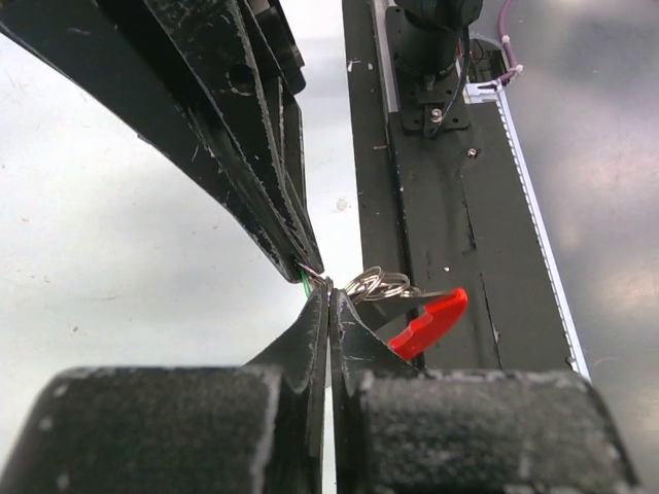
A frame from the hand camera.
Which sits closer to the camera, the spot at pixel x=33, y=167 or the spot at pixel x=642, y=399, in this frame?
The spot at pixel x=642, y=399.
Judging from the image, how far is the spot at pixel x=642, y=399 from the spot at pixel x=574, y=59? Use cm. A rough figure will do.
Approx. 37 centimetres.
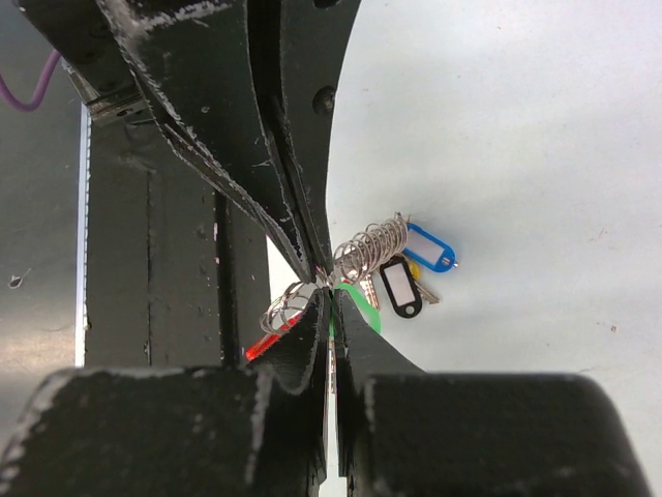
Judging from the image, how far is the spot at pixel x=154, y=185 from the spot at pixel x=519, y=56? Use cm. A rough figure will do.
Approx. 33 centimetres.
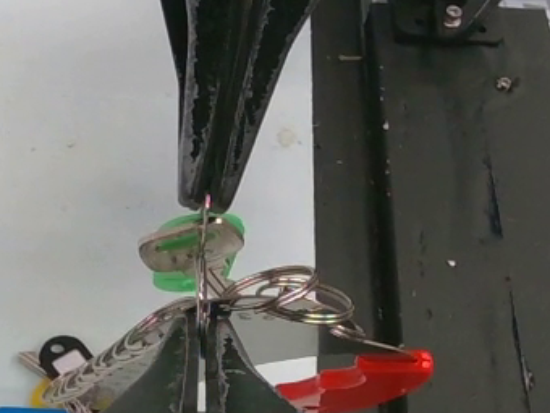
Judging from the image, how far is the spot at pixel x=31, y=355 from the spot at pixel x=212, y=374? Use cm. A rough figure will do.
Approx. 21 centimetres.
